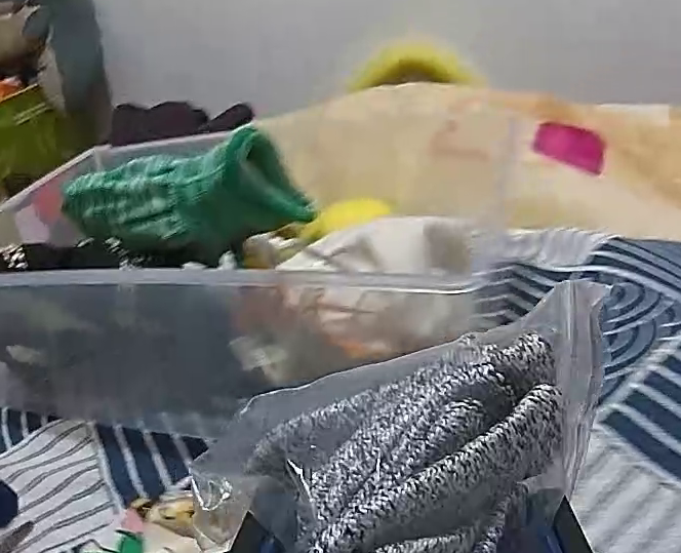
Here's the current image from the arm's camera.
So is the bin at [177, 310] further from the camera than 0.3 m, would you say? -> No.
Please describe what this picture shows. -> The picture shows a clear plastic bag holding a grey, speckled knitted item in front of a transparent bin of assorted items, which rests on a blue and white patterned fabric.
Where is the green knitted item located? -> The green knitted item is in the clear plastic bin.
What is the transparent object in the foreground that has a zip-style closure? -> It is a clear plastic bag.
